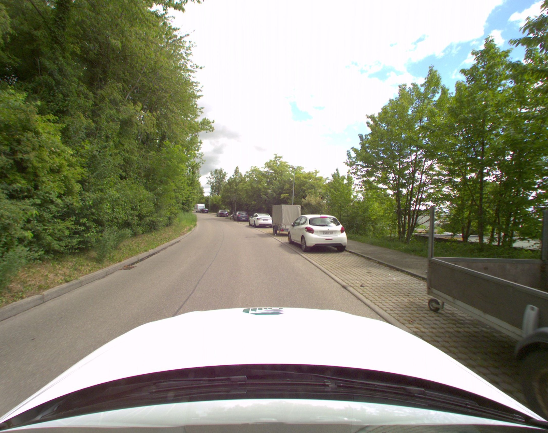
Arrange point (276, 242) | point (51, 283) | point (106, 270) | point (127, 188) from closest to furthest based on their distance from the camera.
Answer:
point (51, 283) < point (106, 270) < point (127, 188) < point (276, 242)

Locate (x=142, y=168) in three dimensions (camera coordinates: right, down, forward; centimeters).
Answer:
(-653, -233, 1182)

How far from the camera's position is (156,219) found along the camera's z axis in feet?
43.5

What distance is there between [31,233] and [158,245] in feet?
21.0

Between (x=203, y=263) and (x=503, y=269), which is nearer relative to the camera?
(x=503, y=269)

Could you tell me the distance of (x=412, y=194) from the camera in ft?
39.7

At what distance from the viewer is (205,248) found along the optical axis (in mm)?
11001

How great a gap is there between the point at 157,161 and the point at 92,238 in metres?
7.00

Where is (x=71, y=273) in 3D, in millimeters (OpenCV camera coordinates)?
(-4638, 1284, 5389)

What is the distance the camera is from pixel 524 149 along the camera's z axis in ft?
24.3

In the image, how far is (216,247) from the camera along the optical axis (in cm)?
1148

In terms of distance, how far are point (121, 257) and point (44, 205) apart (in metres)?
2.81

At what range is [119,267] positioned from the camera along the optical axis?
22.9 feet

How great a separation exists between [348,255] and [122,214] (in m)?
7.89

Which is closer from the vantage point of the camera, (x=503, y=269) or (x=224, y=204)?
(x=503, y=269)

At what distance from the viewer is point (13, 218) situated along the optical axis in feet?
13.3

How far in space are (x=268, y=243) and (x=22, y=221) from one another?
32.1ft

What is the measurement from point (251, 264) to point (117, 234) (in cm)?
434

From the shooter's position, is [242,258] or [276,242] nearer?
[242,258]

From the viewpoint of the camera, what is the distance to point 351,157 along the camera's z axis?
14.1m

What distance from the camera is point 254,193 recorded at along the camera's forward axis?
37325 millimetres

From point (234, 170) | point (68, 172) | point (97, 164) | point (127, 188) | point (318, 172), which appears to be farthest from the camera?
point (234, 170)

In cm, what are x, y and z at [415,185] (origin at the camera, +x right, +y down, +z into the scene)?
(716, -157, 1304)
